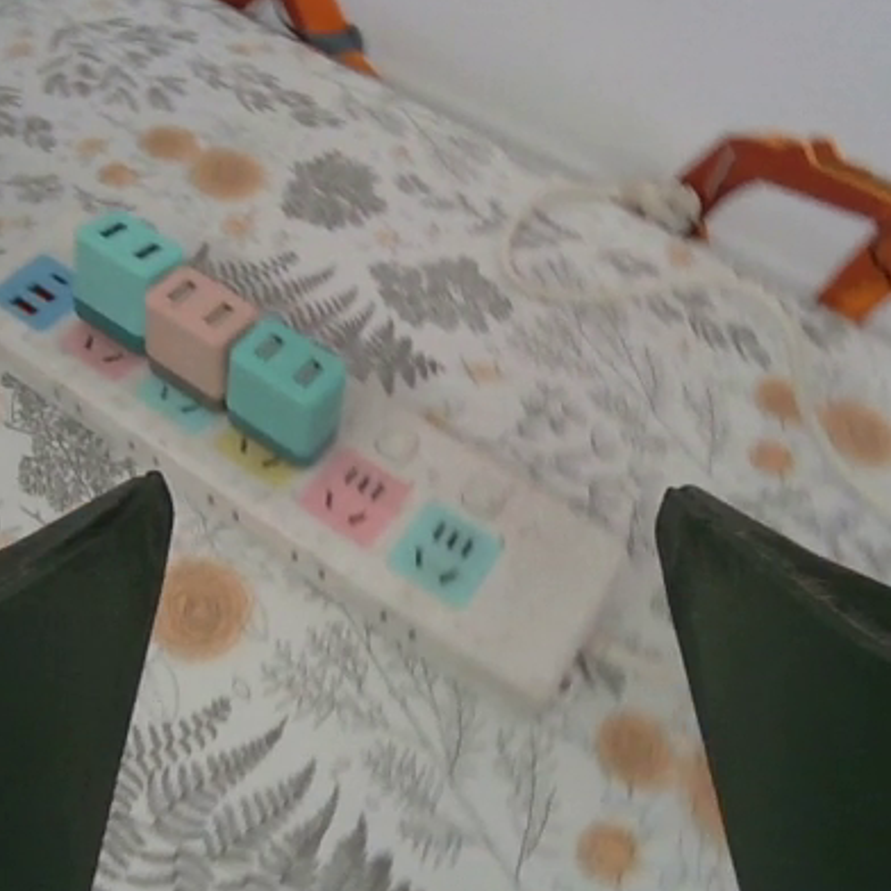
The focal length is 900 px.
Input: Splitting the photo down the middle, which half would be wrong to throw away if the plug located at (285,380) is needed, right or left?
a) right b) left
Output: b) left
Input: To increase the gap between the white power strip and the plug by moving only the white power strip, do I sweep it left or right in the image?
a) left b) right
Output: b) right
